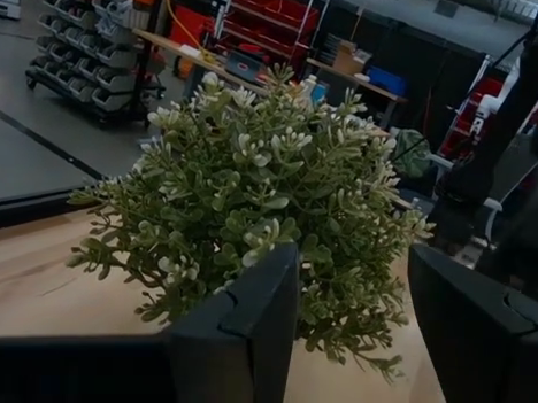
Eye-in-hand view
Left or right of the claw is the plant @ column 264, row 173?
left
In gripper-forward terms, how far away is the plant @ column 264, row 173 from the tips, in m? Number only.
0.075
